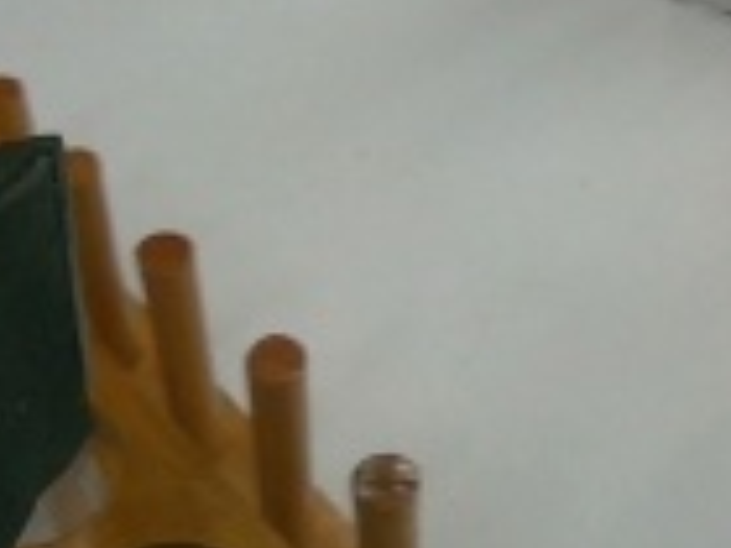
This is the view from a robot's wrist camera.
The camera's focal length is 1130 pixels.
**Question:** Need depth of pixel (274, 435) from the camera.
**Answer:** ~195 mm.

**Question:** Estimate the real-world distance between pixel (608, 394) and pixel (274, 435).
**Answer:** ~101 mm.

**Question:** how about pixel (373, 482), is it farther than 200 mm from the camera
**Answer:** No.

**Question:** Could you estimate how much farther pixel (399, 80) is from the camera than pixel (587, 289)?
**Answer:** ~55 mm.

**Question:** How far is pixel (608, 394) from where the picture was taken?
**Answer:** ~267 mm.

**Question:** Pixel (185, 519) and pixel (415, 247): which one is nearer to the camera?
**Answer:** Pixel (185, 519).

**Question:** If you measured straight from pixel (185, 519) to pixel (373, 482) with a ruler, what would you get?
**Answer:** ~29 mm.

